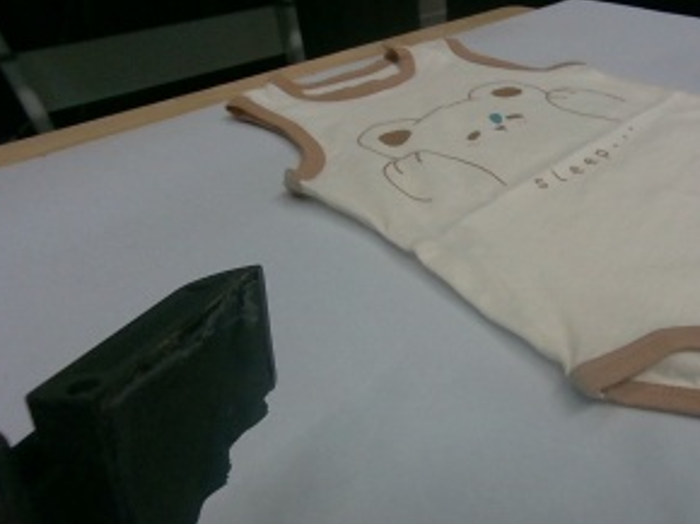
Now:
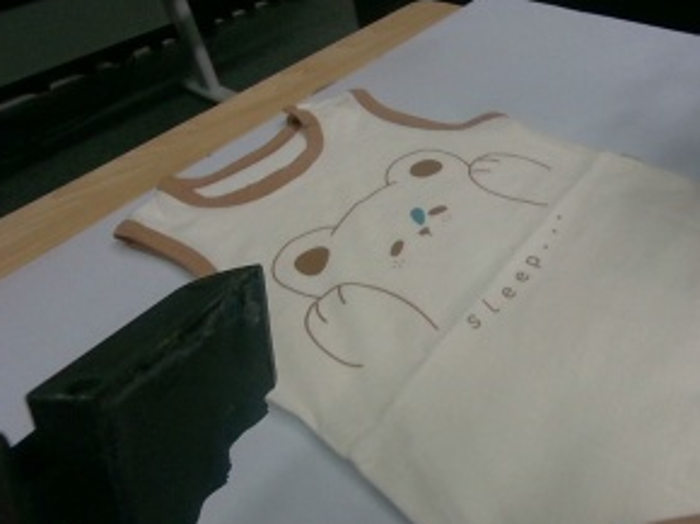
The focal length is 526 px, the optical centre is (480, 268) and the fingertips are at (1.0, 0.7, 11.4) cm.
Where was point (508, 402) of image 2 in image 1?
[568, 234]
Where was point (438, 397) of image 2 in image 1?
[500, 225]
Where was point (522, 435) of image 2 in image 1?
[581, 256]
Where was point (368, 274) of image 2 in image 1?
[444, 148]
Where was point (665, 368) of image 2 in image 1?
out of view
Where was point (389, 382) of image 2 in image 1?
[455, 212]
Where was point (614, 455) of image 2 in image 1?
[672, 278]
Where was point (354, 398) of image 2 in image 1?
[421, 217]
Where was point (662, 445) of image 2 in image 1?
out of view
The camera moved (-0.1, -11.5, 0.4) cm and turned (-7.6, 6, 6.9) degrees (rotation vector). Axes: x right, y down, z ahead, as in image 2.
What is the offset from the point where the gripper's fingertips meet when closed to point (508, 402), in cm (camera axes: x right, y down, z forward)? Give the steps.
Match in image 1: (568, 234)
Lens distortion: small
Without the rotation = (568, 234) rotated by (7.6, -6, -6.9) degrees = (504, 157)
Parallax in y = 157 - 402 = -245 px
Pixels from centre = 157 - 268 = -111 px
Depth = (focal length · move down - pixels from centre · move ahead) / parallax = (526 · (-11.5) - (-111) · 0.4) / (-245) = (-6049 - (-44.4)) / (-245) = -6004.6 / (-245) = 24.5 cm
Right of the camera = (x - centre x) · depth / focal length = (508 - 480) · 24.5 / 526 = 1.3 cm
Down from the camera = (y - centre y) · depth / focal length = (402 - 268) · 24.5 / 526 = 6.2 cm
Offset = (right, down, depth) - fingertips = (1.3, 6.2, 24.5) - (1.0, 0.7, 11.4) = (0.3, 5.5, 13.1) cm
Between the fingers? no
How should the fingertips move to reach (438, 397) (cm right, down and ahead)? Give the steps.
Match in image 1: (500, 225)
Lens distortion: small
Without the rotation = (500, 225) rotated by (7.6, -6, -6.9) degrees = (435, 155)
Parallax in y = 155 - 397 = -242 px
Pixels from centre = 155 - 268 = -113 px
Depth = (focal length · move down - pixels from centre · move ahead) / parallax = (526 · (-11.5) - (-113) · 0.4) / (-242) = (-6049 - (-45.2)) / (-242) = -6003.8 / (-242) = 24.8 cm
Right of the camera = (x - centre x) · depth / focal length = (438 - 480) · 24.8 / 526 = -2.0 cm
Down from the camera = (y - centre y) · depth / focal length = (397 - 268) · 24.8 / 526 = 6.1 cm
Offset = (right, down, depth) - fingertips = (-2.0, 6.1, 24.8) - (1.0, 0.7, 11.4) = (-3.0, 5.4, 13.4) cm
Between the fingers? no
